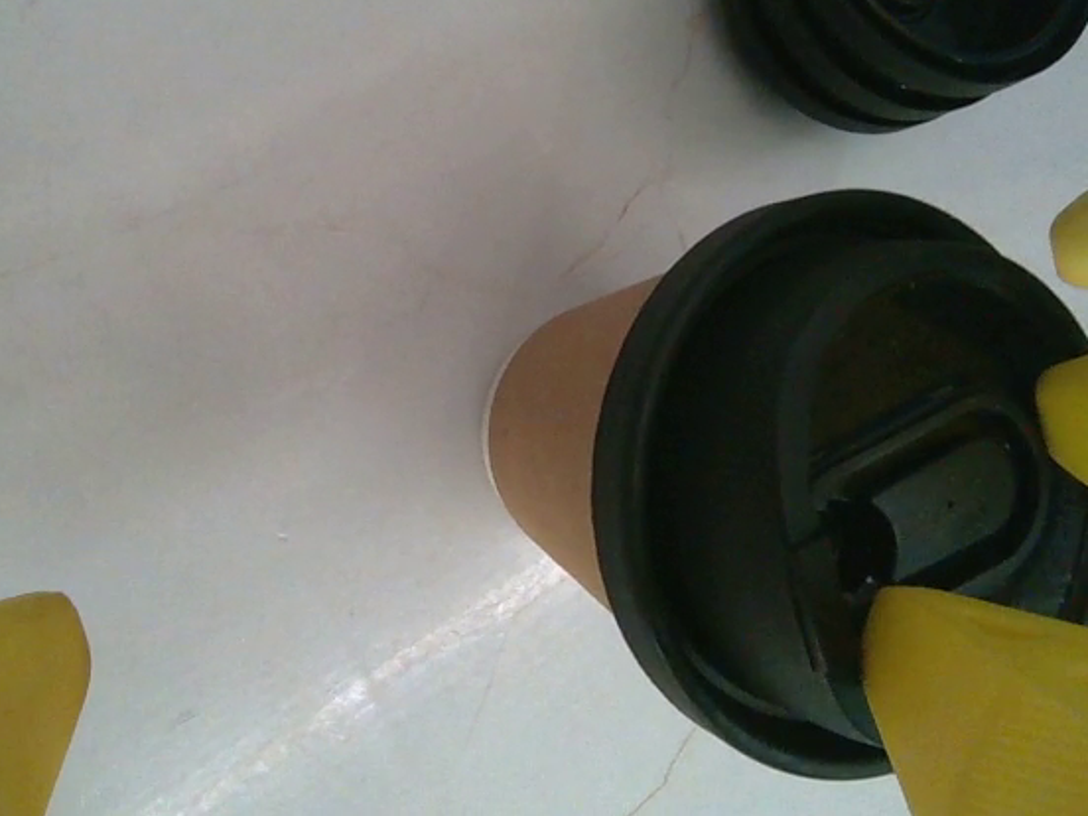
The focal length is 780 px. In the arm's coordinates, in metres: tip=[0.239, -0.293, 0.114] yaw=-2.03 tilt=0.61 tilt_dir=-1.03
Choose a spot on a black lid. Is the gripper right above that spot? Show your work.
Black lid: pixel (818, 434)
Where the gripper would land: (330, 513)
Offset right in the picture ≈ 0.045 m
Offset up in the picture ≈ 0.024 m
Picture right, in the arm's axes = (cos(yaw), sin(yaw)) = (cos(-2.03), sin(-2.03)) = (-0.443, -0.896)
Picture up, in the arm's axes = (-sin(yaw), cos(yaw)) = (0.896, -0.443)
Move = offset right × picture right + offset up × picture up = 0.045 × (-0.443, -0.896) + 0.024 × (0.896, -0.443) = (0.002, -0.051) m
Target = tip + move = (0.239, -0.293) + (0.002, -0.051) = (0.241, -0.344) m
Length of the move = √(0.002² + (-0.051)²) = 0.051 m
Lined up (within 0.02 m)? 0.051 ≥ 0.02, so no
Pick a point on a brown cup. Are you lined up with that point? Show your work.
Brown cup: pixel (525, 403)
Where the gripper would land: (330, 513)
Offset right in the picture ≈ 0.035 m
Offset up in the picture ≈ 0.026 m
Picture right, in the arm's axes = (cos(yaw), sin(yaw)) = (cos(-2.03), sin(-2.03)) = (-0.443, -0.896)
Picture up, in the arm's axes = (-sin(yaw), cos(yaw)) = (0.896, -0.443)
Move = offset right × picture right + offset up × picture up = 0.035 × (-0.443, -0.896) + 0.026 × (0.896, -0.443) = (0.008, -0.043) m
Target = tip + move = (0.239, -0.293) + (0.008, -0.043) = (0.247, -0.336) m
Length of the move = √(0.008² + (-0.043)²) = 0.044 m
Lined up (within 0.02 m)? 0.044 ≥ 0.02, so no
